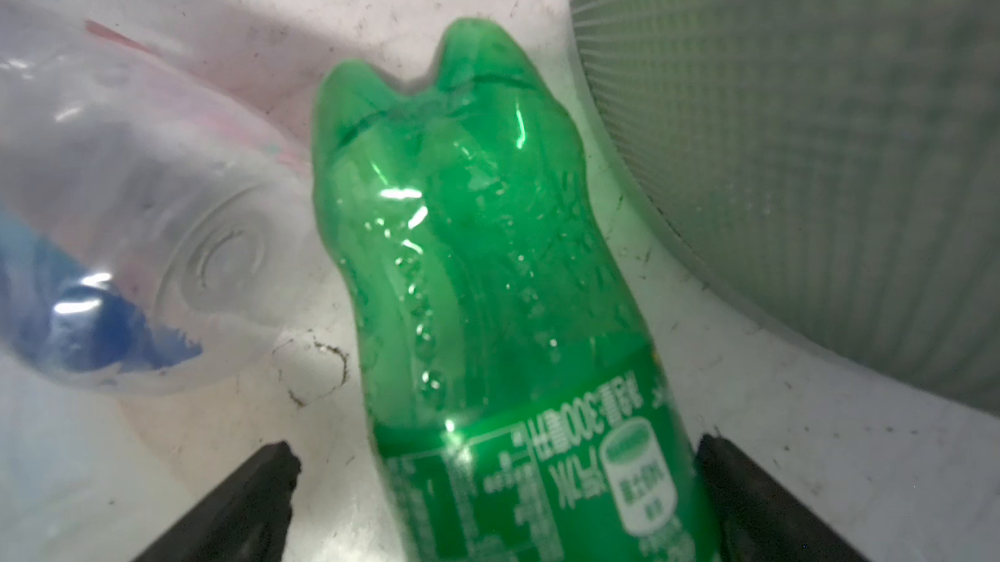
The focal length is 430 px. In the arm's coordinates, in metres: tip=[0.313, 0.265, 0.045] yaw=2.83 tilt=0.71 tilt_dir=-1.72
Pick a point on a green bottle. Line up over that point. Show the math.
Green bottle: at (529, 439)
Going straight down, the gripper lands at: (491, 465)
Offset right in the picture ≈ 0.010 m
Offset up in the picture ≈ 0.012 m
Picture right, in the arm's axes = (cos(yaw), sin(yaw)) = (cos(2.83), sin(2.83)) = (-0.952, 0.307)
Picture up, in the arm's axes = (-sin(yaw), cos(yaw)) = (-0.307, -0.952)
Move = offset right · picture right + offset up · picture up = 0.010 · (-0.952, 0.307) + 0.012 · (-0.307, -0.952) = (-0.013, -0.008) m
New position = tip + move = (0.313, 0.265) + (-0.013, -0.008) = (0.300, 0.257) m
Distance to move = √((-0.013)² + (-0.008)²) = 0.015 m
Lined up before the move (within 0.02 m)? 0.015 < 0.02, so yes
